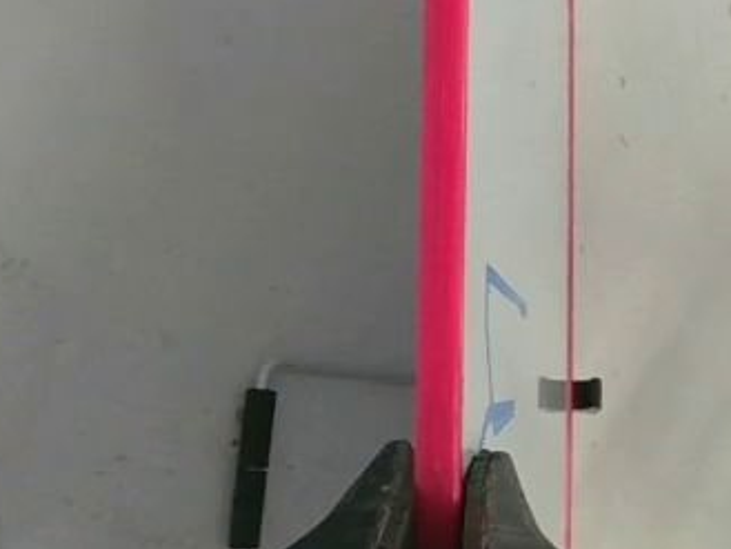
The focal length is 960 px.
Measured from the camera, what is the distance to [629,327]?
18.86 inches

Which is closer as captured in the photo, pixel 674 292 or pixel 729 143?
pixel 674 292

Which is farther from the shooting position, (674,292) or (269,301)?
(674,292)

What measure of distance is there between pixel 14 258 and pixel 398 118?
15.7 centimetres

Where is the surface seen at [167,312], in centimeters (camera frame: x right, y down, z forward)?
(-6.0, 1.2, 30.8)

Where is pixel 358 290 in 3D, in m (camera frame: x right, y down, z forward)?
(-0.001, 0.006, 0.360)

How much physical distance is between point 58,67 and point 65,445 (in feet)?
0.352

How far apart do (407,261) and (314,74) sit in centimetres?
7.9

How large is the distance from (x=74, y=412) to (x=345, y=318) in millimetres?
106

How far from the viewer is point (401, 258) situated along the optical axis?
376mm

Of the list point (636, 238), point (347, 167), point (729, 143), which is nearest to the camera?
point (347, 167)

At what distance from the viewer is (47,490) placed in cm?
28.1

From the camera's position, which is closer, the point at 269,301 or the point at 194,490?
the point at 194,490

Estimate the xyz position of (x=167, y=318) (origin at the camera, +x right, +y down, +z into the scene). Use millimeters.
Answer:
(-60, 15, 308)

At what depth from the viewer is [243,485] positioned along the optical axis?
32.3 centimetres

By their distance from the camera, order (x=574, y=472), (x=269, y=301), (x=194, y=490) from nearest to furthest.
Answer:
(x=194, y=490), (x=269, y=301), (x=574, y=472)

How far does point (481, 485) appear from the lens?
0.390 ft

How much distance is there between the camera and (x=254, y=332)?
330 mm

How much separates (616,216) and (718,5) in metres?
0.161

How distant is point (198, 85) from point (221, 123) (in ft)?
0.044

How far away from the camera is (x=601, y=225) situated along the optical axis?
46.4cm

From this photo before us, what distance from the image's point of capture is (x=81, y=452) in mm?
288

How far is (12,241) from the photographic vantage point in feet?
0.910
